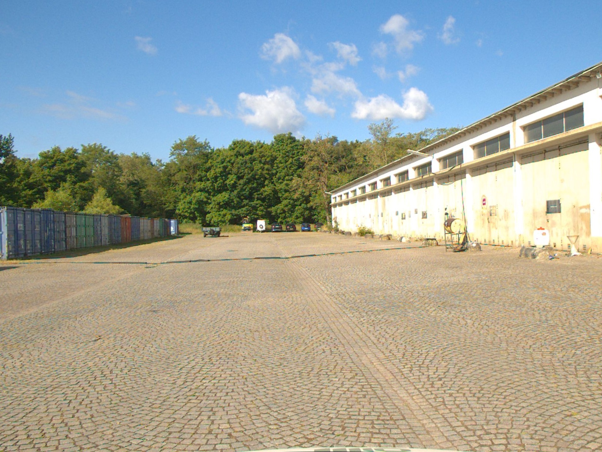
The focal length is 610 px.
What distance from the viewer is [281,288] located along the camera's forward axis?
48.4 ft

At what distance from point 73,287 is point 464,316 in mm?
12127

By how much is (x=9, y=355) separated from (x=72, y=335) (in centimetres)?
115

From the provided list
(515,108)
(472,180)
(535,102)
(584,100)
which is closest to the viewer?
(584,100)

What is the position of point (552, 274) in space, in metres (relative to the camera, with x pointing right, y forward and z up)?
(5.99, 14.23, -1.11)

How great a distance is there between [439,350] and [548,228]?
1754cm

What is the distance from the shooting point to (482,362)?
6.38 meters

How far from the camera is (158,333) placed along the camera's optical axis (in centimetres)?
880

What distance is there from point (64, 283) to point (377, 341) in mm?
13530

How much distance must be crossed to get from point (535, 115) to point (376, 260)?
8.22 m

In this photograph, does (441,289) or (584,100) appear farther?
(584,100)

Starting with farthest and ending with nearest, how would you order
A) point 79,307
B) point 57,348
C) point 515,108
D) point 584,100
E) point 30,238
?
1. point 30,238
2. point 515,108
3. point 584,100
4. point 79,307
5. point 57,348

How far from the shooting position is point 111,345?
314 inches

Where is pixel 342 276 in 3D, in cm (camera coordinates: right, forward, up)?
(119, 1756, -139)

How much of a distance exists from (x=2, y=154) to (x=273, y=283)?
6746 centimetres

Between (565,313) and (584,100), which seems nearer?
(565,313)

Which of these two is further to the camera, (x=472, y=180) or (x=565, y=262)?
(x=472, y=180)

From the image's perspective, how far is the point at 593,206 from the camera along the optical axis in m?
19.3

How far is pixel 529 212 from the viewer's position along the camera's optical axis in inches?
961

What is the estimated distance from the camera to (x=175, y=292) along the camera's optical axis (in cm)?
1425

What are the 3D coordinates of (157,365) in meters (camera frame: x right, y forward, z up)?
(-1.57, 6.72, -1.45)

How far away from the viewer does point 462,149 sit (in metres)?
32.1

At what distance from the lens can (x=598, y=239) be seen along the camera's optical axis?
19098 mm
